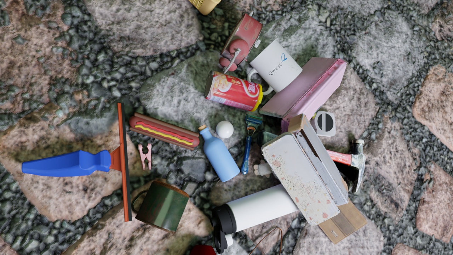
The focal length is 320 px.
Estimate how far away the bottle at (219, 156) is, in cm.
71.8
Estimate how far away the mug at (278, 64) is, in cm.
78.2
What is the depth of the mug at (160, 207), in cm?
65.2
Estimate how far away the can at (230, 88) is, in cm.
74.3
